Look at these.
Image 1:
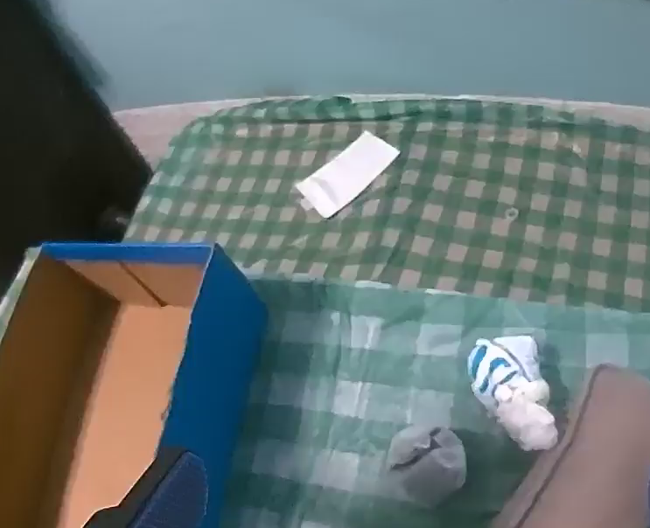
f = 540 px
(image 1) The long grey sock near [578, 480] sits 11.6 inches from the camera.
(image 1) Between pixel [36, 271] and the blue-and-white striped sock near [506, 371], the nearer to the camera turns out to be the blue-and-white striped sock near [506, 371].
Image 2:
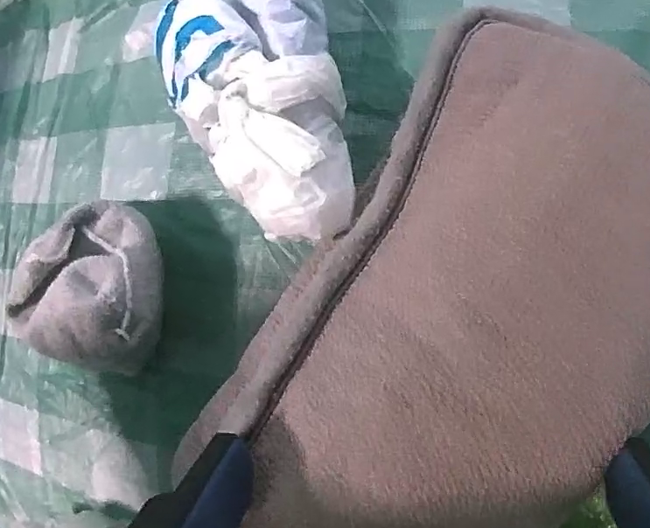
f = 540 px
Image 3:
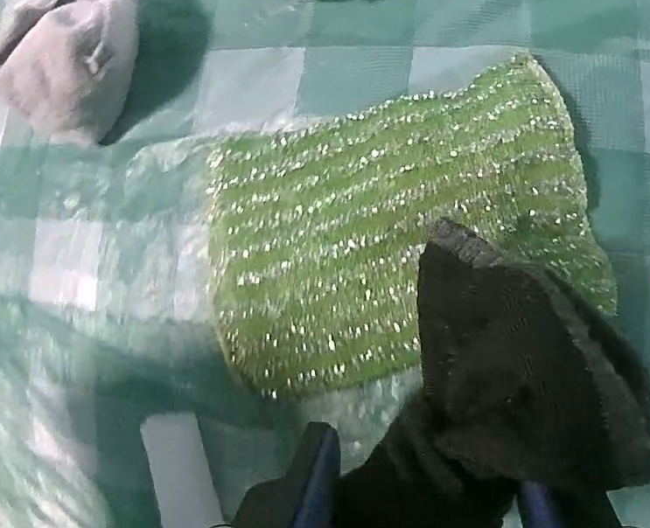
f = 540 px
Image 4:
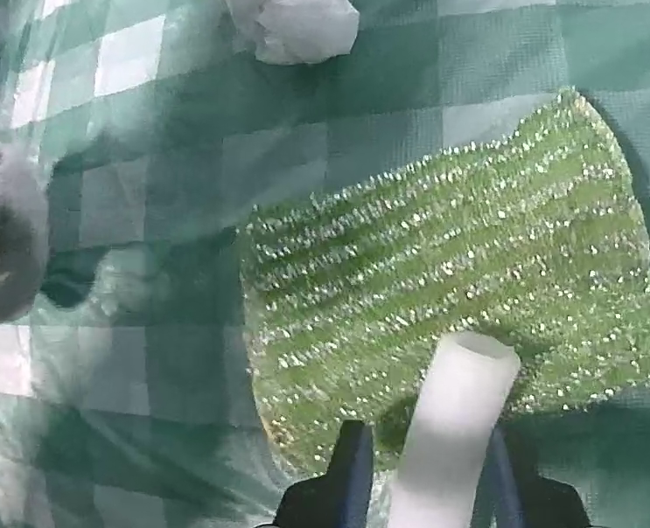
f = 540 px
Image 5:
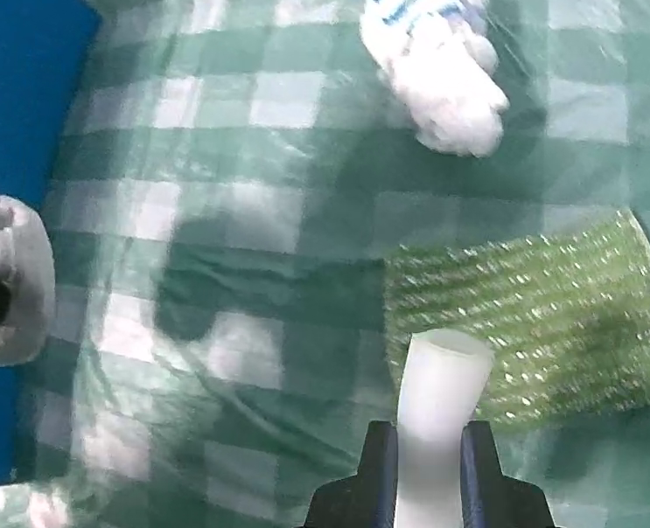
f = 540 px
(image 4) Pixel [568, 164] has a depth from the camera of 4.7 inches.
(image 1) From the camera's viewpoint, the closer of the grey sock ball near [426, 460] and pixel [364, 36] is the grey sock ball near [426, 460].
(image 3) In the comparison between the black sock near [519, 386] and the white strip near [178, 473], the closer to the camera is the black sock.
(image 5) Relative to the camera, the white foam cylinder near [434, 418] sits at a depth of 4.5 inches.
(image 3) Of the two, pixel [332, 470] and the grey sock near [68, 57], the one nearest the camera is pixel [332, 470].
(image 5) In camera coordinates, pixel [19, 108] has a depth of 10.7 inches.
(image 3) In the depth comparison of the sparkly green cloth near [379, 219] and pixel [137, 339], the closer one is the sparkly green cloth near [379, 219].
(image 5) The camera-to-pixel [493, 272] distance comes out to 7.9 inches.
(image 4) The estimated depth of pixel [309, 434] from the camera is 5.2 inches.
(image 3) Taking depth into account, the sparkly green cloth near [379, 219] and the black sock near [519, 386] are 2.8 inches apart.
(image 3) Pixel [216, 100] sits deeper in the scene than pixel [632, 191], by 1.5 inches.
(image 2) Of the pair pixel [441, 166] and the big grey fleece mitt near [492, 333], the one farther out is pixel [441, 166].
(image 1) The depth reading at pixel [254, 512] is 15.8 inches.
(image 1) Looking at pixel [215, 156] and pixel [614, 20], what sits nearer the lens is pixel [614, 20].
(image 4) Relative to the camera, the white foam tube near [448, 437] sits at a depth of 4.5 inches.
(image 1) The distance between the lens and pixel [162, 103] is 49.6 inches.
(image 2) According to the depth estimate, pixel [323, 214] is 5.3 inches from the camera.
